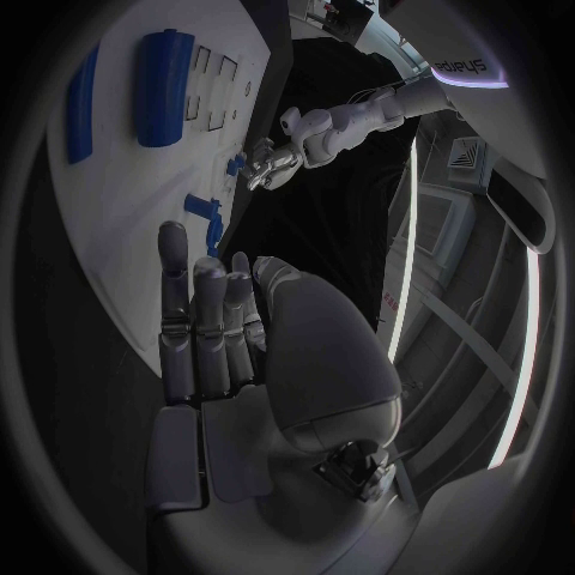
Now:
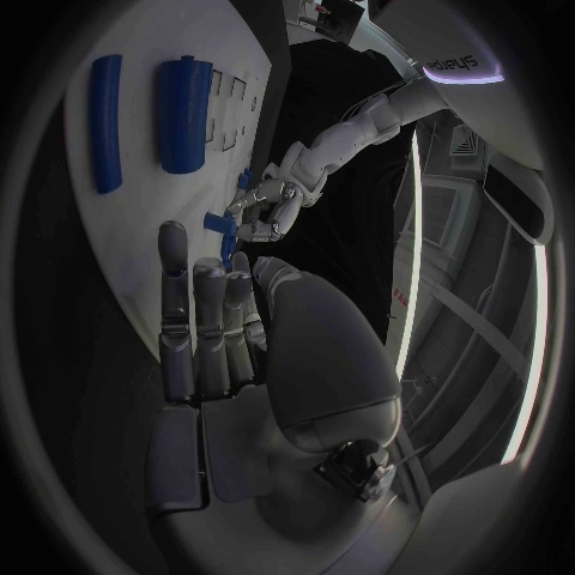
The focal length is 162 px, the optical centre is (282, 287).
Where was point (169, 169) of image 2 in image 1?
[145, 143]
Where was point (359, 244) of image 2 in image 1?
[352, 245]
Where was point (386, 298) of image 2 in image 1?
[375, 301]
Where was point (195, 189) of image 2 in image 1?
[177, 169]
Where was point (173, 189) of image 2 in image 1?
[150, 166]
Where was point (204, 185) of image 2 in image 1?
[187, 165]
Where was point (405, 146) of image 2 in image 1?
[404, 152]
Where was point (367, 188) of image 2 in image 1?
[362, 190]
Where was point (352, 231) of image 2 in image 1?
[345, 231]
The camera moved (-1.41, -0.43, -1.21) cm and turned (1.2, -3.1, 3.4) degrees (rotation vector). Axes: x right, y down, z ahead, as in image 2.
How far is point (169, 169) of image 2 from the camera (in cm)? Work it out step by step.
Match in image 1: (145, 143)
Lens distortion: too large to triangulate
Estimated depth ≈ 8.9 cm
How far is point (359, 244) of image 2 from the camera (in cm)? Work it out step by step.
Match in image 1: (352, 245)
Lens distortion: too large to triangulate
Estimated depth ≈ 105.2 cm
